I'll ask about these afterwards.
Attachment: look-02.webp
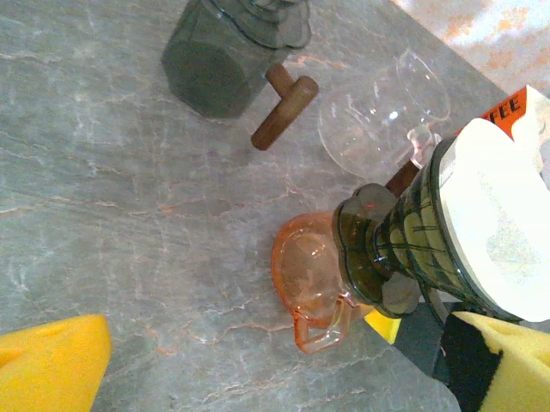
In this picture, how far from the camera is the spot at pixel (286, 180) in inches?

13.3 in.

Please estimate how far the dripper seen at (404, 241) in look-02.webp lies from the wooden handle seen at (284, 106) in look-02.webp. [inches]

5.6 in.

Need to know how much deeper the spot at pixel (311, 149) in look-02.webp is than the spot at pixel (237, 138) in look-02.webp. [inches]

1.9 in.

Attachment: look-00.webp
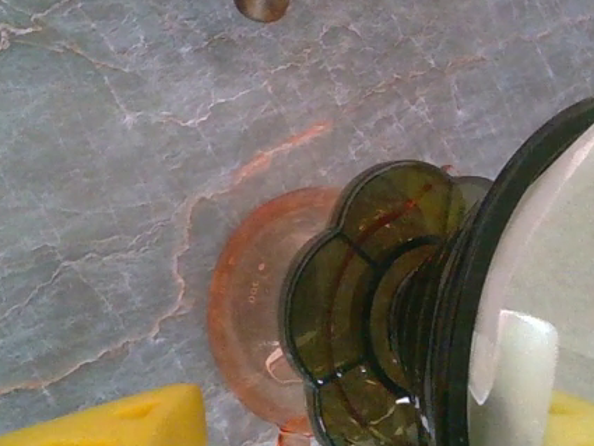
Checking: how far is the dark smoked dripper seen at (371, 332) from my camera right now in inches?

6.1 in.

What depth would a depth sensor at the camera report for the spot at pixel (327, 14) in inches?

10.4 in.

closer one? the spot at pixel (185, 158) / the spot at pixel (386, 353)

The spot at pixel (386, 353).

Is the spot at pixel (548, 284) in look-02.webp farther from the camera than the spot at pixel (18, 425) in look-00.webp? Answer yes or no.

No.

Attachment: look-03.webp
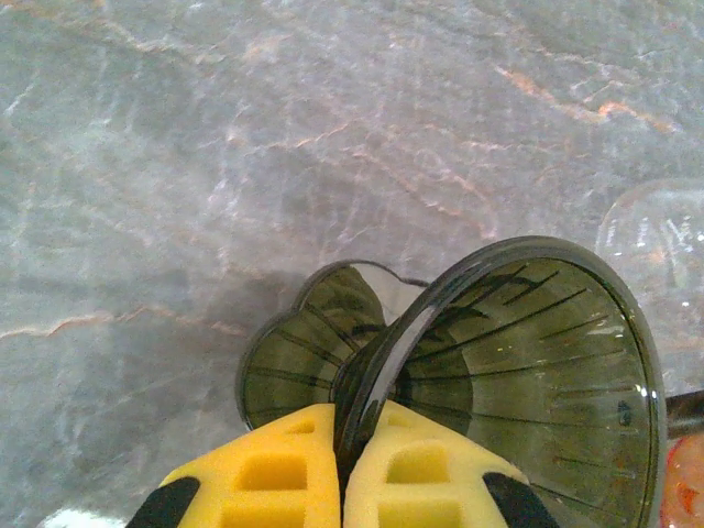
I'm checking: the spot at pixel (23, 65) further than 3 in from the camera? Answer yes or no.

Yes.

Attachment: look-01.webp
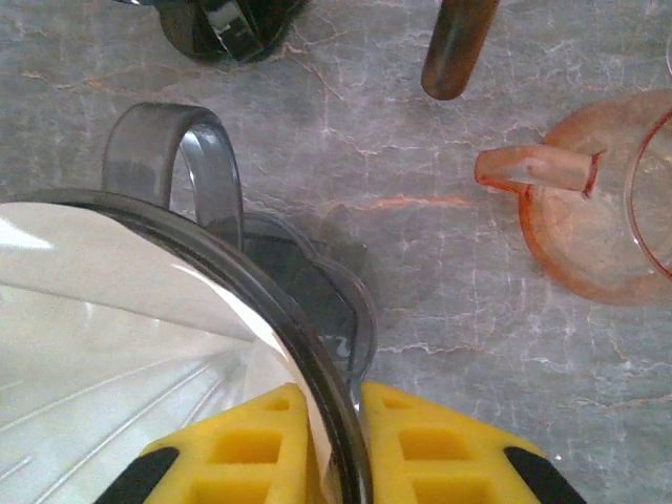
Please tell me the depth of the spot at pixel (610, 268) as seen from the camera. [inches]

8.6 in.

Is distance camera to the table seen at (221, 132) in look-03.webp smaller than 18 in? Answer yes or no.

Yes.

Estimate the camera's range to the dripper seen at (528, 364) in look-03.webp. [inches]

5.3 in.

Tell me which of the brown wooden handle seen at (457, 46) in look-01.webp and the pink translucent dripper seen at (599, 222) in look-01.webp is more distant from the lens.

The pink translucent dripper.

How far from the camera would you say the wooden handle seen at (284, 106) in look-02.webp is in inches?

10.6 in.

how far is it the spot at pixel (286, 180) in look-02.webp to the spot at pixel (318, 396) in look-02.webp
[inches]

7.7 in.

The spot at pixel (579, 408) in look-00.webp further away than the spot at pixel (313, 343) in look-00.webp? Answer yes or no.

No.

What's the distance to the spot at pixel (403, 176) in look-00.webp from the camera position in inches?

6.4 in.

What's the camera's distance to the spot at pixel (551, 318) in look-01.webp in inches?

8.8 in.

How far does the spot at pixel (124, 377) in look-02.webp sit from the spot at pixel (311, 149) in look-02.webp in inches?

10.6 in.

